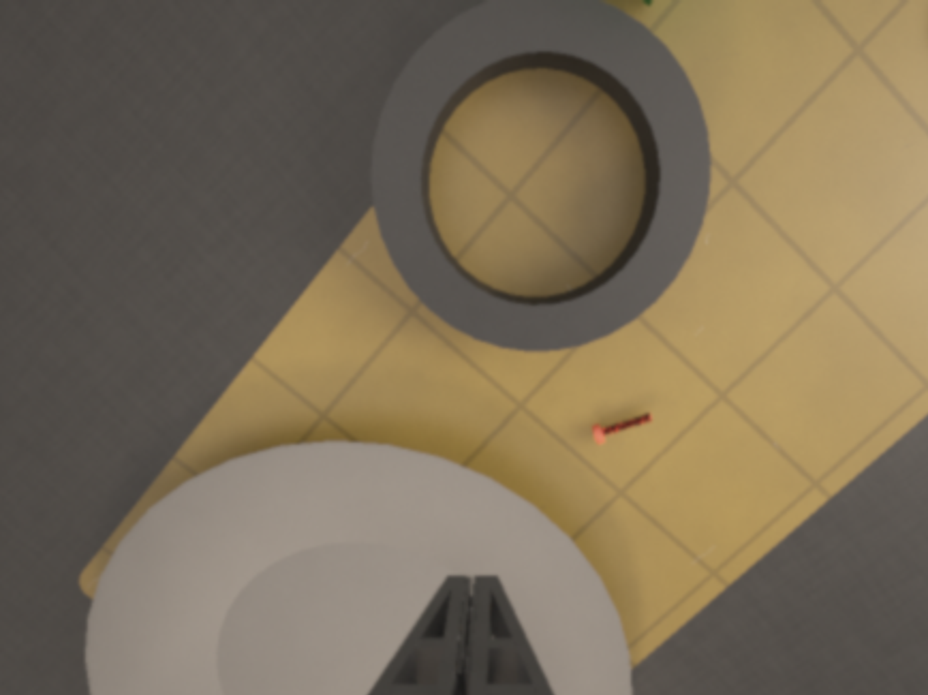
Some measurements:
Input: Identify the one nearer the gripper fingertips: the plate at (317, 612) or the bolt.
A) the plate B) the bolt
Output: B
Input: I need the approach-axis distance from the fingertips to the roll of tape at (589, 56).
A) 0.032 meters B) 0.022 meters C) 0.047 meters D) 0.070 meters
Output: D
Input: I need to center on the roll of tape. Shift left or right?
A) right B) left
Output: A
